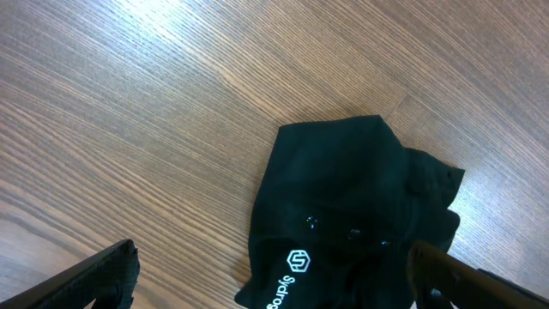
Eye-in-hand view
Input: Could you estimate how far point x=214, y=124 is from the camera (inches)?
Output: approx. 10.6 in
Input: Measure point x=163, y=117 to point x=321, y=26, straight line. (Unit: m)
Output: approx. 0.170 m
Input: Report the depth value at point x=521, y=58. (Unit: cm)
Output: approx. 28.5 cm
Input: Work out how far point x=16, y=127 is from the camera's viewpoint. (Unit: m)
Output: approx. 0.251 m
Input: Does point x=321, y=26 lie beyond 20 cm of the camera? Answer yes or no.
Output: yes
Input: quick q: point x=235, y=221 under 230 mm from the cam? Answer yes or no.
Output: no
